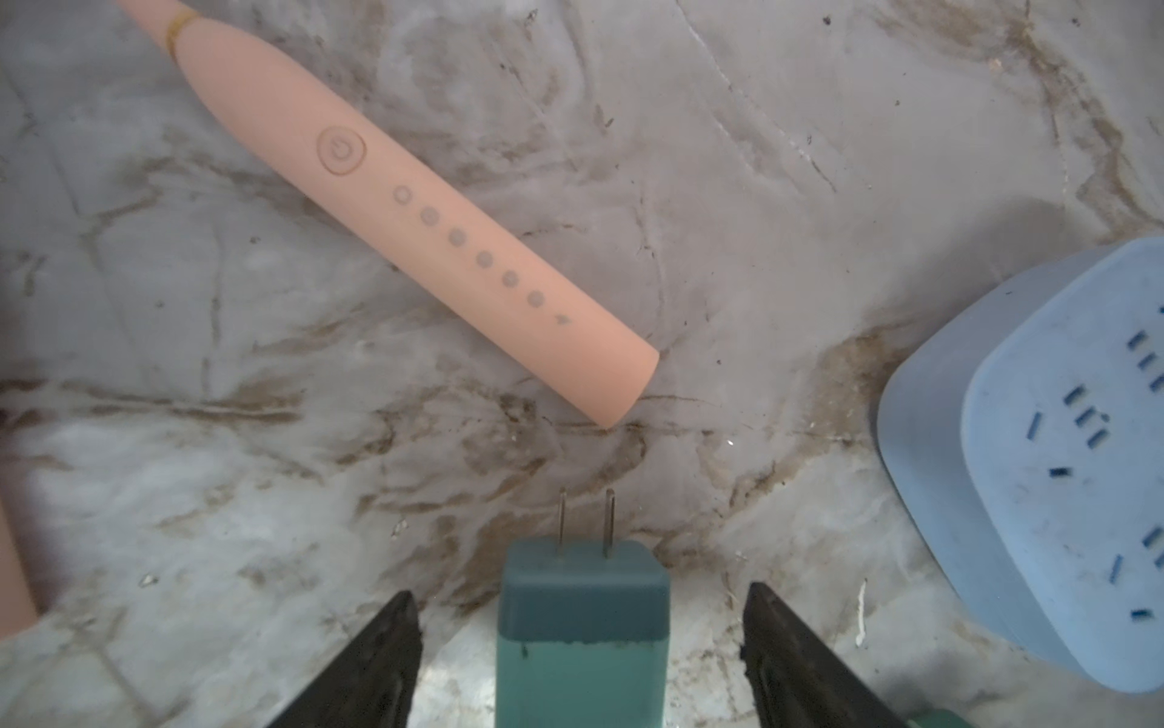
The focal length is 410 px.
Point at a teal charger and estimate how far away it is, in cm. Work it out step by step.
Pixel: (584, 617)
Opposite edges: (499, 608), (668, 611)
Size in the image = sqrt((668 - 499)**2 + (611 - 608)**2) = 169 px
True size ~ 4.0 cm
Depth = focal length * true size / size in the image = 410 * 4.0 / 169 = 9.7 cm
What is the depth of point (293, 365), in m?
0.112
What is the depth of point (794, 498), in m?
0.127
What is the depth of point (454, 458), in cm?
11.6
